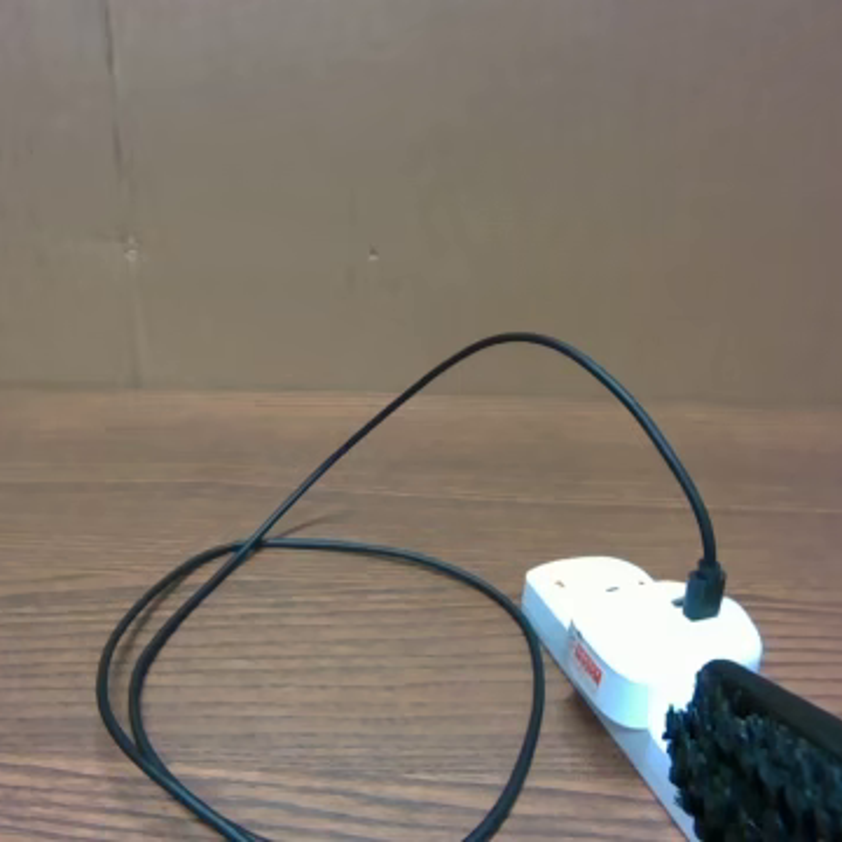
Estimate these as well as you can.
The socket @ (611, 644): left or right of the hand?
Right
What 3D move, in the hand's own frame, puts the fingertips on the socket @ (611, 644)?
Right by 11.1 cm, down by 13.1 cm, forward by 15.9 cm
